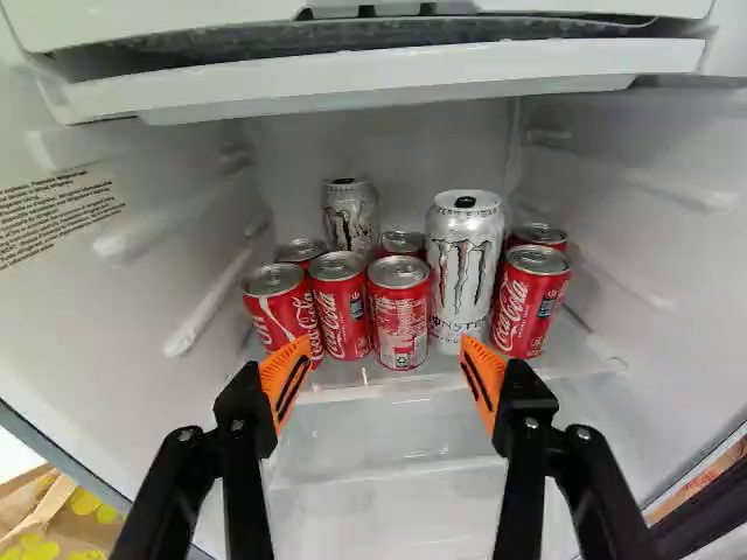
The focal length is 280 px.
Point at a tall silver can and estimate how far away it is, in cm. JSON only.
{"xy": [461, 270], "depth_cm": 23.2}
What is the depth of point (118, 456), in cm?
16.3
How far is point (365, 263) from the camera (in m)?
0.261
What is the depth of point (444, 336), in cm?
27.4
